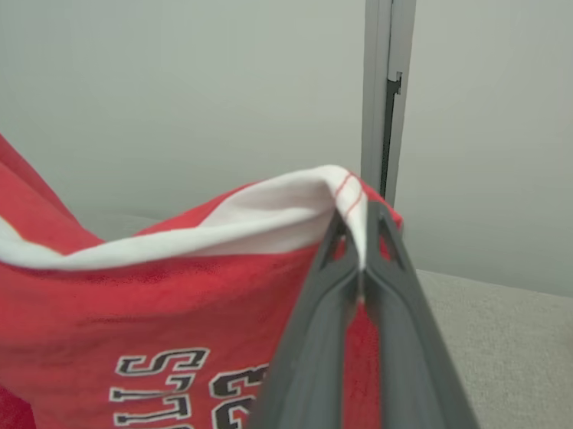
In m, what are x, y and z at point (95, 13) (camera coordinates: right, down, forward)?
(-0.328, -0.351, 0.699)

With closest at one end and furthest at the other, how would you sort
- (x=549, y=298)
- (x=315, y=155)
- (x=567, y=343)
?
(x=567, y=343) < (x=549, y=298) < (x=315, y=155)

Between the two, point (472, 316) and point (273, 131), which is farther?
point (273, 131)

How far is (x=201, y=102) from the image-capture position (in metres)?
0.709

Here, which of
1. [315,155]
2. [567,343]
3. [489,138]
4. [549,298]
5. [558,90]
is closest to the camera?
[567,343]

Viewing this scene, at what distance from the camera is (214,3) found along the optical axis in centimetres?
59.3

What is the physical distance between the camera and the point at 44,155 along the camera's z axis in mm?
988

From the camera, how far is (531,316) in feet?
1.099

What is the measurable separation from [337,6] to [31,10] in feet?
1.952

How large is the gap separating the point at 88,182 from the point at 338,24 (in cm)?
71.8

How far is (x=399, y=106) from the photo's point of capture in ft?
1.837

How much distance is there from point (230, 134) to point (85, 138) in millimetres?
365

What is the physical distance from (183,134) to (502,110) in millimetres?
577

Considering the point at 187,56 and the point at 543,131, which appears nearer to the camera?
the point at 543,131

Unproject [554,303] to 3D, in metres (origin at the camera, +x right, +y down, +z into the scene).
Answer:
(0.280, 0.096, 0.352)

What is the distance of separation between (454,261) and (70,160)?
87.5cm

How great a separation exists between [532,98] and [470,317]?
0.338 metres

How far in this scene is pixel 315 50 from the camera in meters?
0.564

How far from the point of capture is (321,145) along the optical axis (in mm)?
651

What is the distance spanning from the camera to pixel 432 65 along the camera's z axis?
1.655 feet

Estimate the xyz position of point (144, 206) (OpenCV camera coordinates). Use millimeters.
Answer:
(-315, -23, 936)

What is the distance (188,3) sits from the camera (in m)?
0.612
